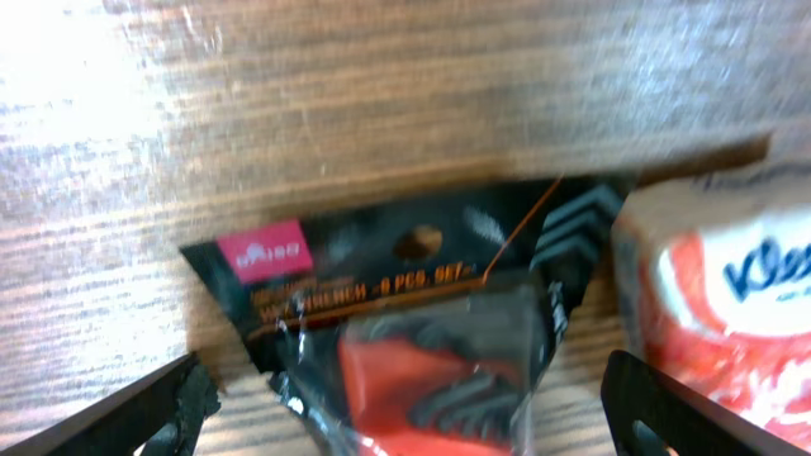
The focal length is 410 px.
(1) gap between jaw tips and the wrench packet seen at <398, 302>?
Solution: about 1.8 cm
